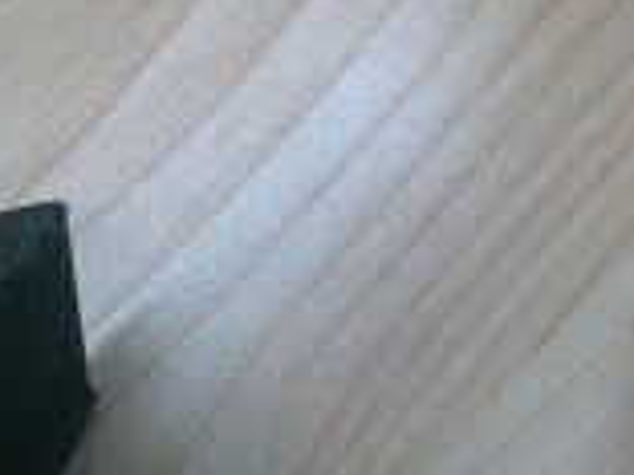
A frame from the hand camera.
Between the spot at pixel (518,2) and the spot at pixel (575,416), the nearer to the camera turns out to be the spot at pixel (575,416).
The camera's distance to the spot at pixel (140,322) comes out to 4 inches.
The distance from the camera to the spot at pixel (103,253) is 4 inches.
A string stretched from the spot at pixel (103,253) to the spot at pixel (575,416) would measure 2 inches.
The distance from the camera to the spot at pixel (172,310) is 4 inches.
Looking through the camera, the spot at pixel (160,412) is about 4 inches away.
